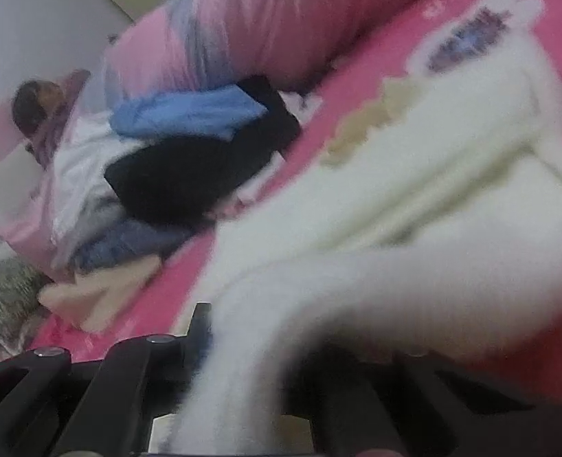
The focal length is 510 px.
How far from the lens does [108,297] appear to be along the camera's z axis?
2.613 ft

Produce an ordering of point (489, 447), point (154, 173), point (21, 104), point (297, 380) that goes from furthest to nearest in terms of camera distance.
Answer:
point (21, 104)
point (154, 173)
point (297, 380)
point (489, 447)

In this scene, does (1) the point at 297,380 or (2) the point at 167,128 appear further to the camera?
(2) the point at 167,128

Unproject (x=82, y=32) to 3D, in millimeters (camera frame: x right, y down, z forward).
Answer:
(-901, -893, 2099)

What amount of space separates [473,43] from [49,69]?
1778 millimetres

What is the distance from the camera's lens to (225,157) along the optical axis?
2.696 feet

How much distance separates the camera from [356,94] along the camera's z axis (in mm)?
741

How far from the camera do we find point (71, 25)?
2061 millimetres

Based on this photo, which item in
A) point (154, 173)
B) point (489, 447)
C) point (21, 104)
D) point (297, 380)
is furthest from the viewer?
point (21, 104)

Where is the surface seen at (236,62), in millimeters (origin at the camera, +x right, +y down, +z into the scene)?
(-77, -298, 887)

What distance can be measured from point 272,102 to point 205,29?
179 millimetres

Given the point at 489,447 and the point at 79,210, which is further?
the point at 79,210

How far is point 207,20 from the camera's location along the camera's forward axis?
2.796 ft

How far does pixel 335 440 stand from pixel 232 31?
34.41 inches

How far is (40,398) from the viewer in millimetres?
72

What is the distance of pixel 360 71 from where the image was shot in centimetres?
80.6

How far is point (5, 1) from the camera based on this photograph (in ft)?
5.931

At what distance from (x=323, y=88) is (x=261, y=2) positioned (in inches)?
7.50

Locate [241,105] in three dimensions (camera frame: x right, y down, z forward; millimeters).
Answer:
(-67, -214, 876)

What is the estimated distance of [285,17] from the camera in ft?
2.709

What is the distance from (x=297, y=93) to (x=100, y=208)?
1.375ft

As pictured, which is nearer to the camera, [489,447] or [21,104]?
[489,447]

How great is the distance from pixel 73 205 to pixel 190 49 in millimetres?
358
